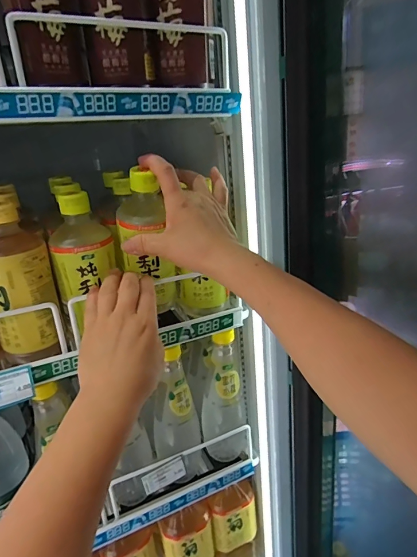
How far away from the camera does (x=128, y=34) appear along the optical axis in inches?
14.04

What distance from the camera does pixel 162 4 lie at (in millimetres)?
371

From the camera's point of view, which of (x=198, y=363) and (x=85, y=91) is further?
(x=198, y=363)

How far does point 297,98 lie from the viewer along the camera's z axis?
33.4 centimetres

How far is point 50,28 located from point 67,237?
190 mm

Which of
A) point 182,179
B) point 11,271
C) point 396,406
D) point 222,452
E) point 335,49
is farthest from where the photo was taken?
point 222,452

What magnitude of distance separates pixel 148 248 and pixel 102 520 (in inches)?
14.60

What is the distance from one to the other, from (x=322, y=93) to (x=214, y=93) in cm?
11.9

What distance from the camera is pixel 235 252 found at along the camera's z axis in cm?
34.4

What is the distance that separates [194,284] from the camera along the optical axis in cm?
46.3

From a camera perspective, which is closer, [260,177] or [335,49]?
[335,49]

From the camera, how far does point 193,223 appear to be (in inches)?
14.26

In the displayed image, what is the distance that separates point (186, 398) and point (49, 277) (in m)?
0.243

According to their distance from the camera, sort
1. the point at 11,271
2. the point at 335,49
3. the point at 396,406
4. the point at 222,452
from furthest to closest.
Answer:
the point at 222,452 → the point at 11,271 → the point at 335,49 → the point at 396,406

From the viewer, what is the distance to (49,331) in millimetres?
395

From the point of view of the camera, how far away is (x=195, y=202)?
37.0 cm

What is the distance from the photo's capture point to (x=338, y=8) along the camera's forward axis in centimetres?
31.2

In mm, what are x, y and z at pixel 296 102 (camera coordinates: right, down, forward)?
(81, -162, 336)

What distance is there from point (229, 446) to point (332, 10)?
1.833 feet

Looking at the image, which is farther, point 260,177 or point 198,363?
point 198,363

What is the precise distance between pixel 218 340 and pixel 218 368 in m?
0.043

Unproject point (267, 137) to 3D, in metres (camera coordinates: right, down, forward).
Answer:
(0.065, -0.157, 0.406)

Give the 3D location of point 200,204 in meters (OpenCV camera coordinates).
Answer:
(-0.008, -0.075, 0.370)
